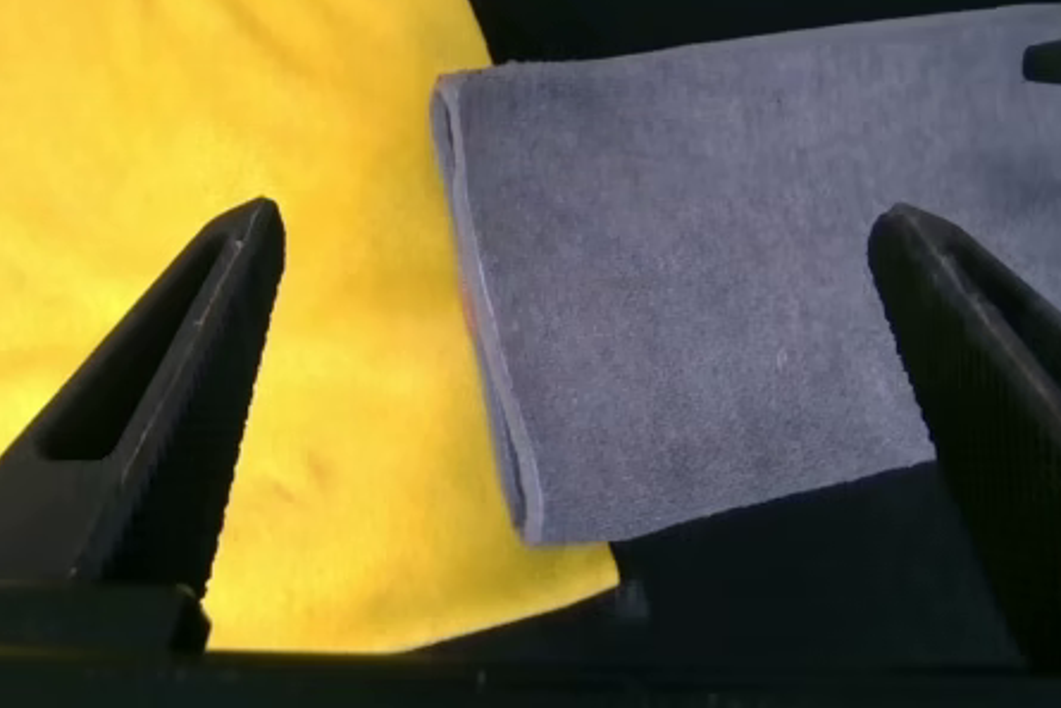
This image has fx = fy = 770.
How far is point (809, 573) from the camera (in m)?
0.292
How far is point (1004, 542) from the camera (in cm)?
9.7
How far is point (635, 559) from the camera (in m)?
0.281
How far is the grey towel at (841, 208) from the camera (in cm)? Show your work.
Real size ≈ 18.2 cm
Endpoints: (807, 31), (892, 466)
Apparent size = √((892 - 807)² + (466 - 31)²) = 443 px
Depth = focal length · real size / apparent size = 770 · 18.2 / 443 = 31.6 cm
